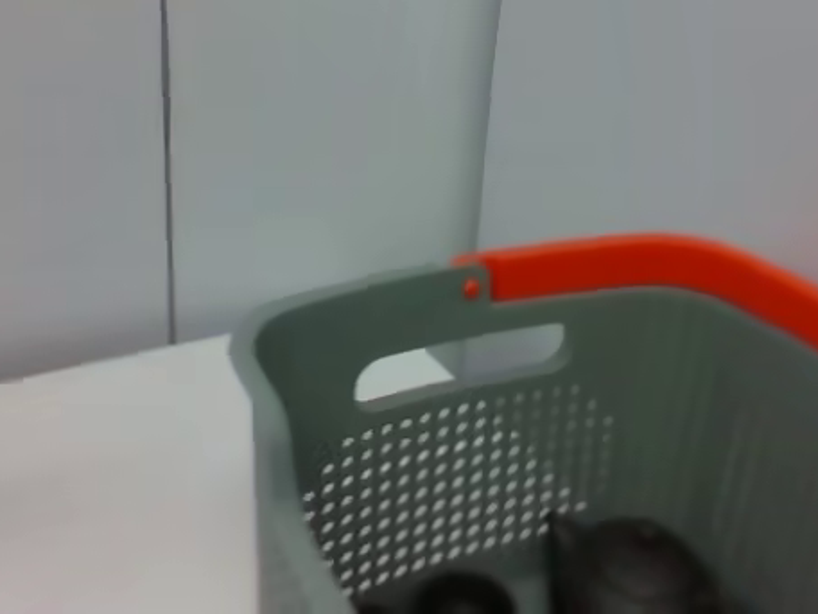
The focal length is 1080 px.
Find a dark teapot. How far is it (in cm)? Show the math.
Position in the image: (625, 564)
Edges: (549, 562), (700, 562)
Apparent size = 700 − 549 = 151 px
Actual size ≈ 6.9 cm
Distance = focal length × actual size / apparent size = 1080 × 6.9 / 151 = 49.4 cm
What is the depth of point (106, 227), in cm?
70.1
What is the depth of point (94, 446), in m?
0.64
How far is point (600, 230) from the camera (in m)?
0.69
